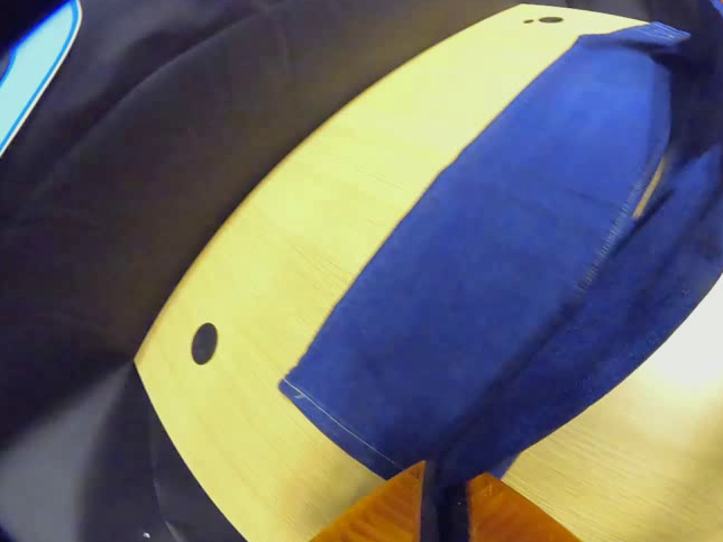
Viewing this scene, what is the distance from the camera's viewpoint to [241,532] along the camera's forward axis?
0.249 meters

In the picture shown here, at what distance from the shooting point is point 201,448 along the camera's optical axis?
31.5cm

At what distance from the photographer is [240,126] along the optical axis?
369 mm

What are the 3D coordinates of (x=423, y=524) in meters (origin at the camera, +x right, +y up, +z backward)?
(0.013, -0.081, -0.077)

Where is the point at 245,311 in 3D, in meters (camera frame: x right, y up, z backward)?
(-0.124, -0.045, -0.363)

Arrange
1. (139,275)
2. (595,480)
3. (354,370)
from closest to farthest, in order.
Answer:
(595,480) < (354,370) < (139,275)

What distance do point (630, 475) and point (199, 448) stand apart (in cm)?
39.3

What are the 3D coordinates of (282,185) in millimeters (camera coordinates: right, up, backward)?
(-101, 119, -429)

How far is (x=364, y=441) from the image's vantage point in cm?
23.6

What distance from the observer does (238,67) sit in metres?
0.312

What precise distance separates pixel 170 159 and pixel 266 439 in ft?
1.070

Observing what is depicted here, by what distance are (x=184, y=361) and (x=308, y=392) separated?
0.193m

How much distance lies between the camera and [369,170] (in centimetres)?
37.9

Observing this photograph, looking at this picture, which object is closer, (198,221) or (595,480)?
(595,480)

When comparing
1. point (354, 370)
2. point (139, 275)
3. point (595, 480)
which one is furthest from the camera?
point (139, 275)

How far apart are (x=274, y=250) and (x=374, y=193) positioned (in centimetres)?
12.6

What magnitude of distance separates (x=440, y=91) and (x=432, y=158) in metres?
0.146

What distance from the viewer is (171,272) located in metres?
0.416

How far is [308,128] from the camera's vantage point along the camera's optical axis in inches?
17.50

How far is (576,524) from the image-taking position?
5.38 inches

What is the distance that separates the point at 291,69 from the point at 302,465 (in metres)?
0.460

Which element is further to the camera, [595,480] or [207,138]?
[207,138]

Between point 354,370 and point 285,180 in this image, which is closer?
point 354,370
